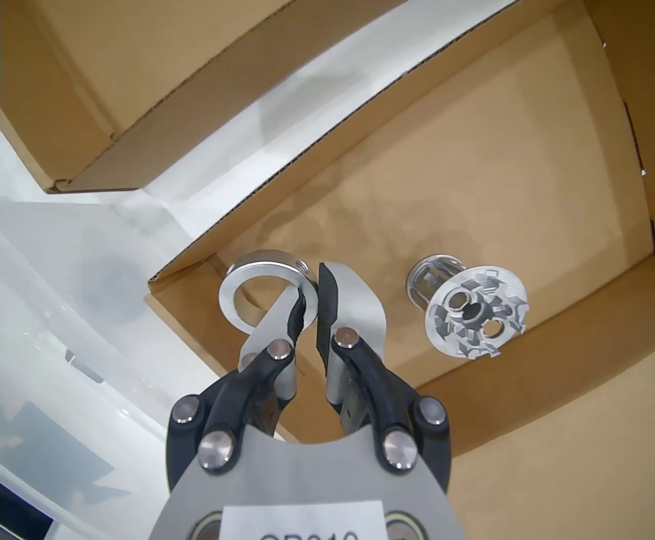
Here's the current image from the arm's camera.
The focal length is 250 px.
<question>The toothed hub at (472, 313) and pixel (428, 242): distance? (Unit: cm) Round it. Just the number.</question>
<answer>6</answer>
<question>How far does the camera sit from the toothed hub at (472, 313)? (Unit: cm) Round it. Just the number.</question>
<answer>14</answer>
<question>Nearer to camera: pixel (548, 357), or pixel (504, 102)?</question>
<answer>pixel (504, 102)</answer>
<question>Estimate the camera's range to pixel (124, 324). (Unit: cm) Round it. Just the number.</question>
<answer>21</answer>
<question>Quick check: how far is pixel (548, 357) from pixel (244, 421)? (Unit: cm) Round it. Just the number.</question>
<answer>22</answer>
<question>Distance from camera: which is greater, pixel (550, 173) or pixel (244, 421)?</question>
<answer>pixel (550, 173)</answer>
